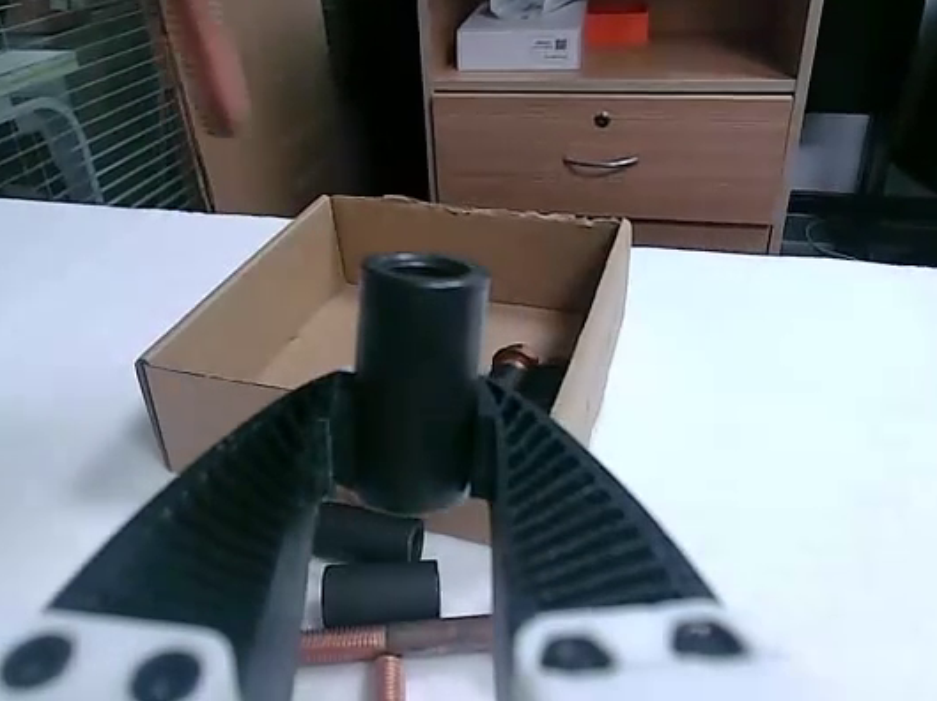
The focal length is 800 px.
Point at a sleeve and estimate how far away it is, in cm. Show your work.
Location: (422, 360)
Endpoints: (397, 514), (430, 254)
Size in the image = sqrt((430 - 397)**2 + (514 - 254)**2) = 262 px
Physical size ~ 4.0 cm
Depth = focal length * physical size / size in the image = 800 * 4.0 / 262 = 12.2 cm
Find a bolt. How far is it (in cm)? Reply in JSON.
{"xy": [388, 645], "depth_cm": 22.7}
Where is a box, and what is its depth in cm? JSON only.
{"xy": [236, 342], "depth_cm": 33.8}
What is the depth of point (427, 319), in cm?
11.5
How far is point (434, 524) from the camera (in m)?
0.271
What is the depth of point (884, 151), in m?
1.695
